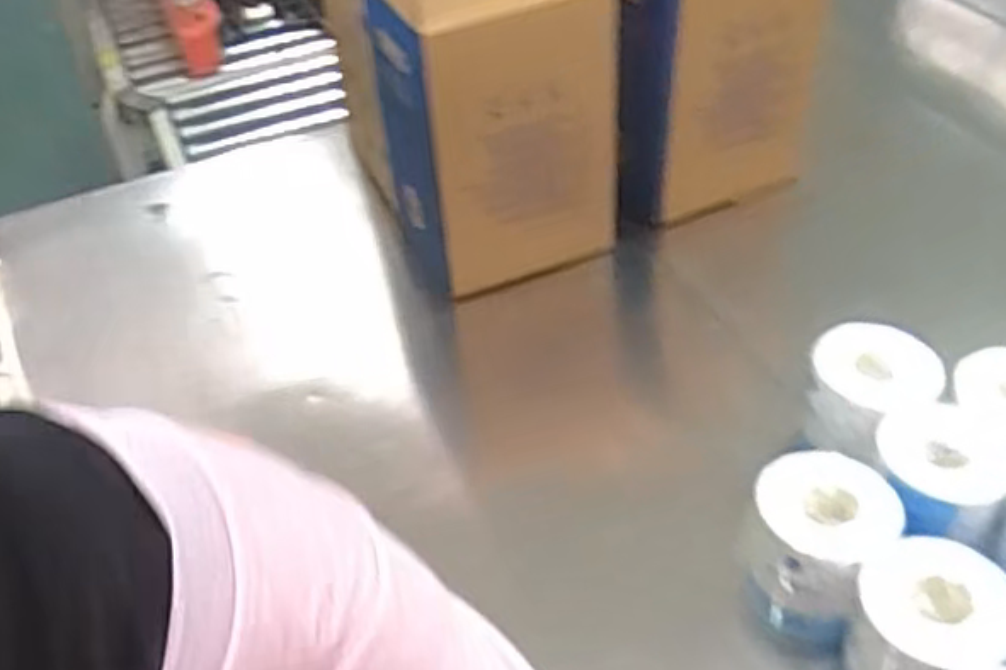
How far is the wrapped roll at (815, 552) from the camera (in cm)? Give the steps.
Endpoints: (820, 450), (820, 656)
True span ≈ 16.4 cm
Apparent span = 656 − 450 = 206 px
Focal length ≈ 1040 px
Distance from the camera = focal length × true span ÷ apparent span = 1040 × 16.4 ÷ 206 = 82.8 cm
